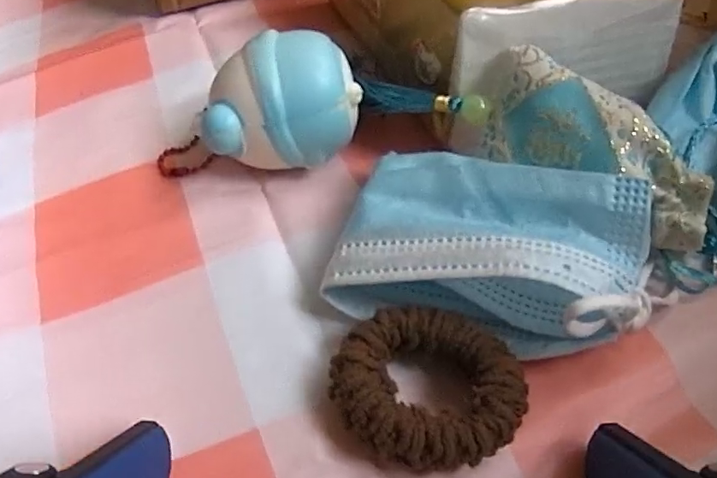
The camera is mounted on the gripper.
If this camera image were flipped horizontally once, which side of the blue face mask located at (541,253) would the brown scrunchie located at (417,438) be on: left or right?
Right
For a viewer looking at a mirror reflection of this photo, which item sits on the left-hand side, the blue face mask or the brown scrunchie?
The blue face mask
If y coordinates were measured upward from the bottom edge of the photo, which of the blue face mask or the brown scrunchie would have the larger y?
The blue face mask
